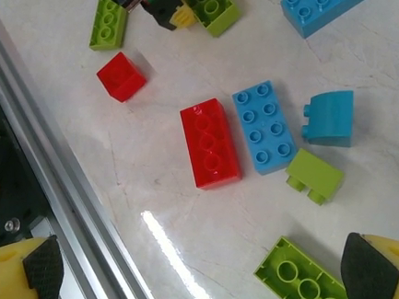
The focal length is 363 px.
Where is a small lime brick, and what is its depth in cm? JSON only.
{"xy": [315, 176], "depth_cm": 22.9}
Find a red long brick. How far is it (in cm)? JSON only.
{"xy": [211, 144], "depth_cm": 27.5}
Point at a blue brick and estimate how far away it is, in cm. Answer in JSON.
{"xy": [264, 127], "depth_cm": 26.4}
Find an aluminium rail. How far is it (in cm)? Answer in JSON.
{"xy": [43, 173], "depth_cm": 35.1}
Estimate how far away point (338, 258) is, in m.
0.238
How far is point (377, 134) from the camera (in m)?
0.252
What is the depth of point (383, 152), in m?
0.247
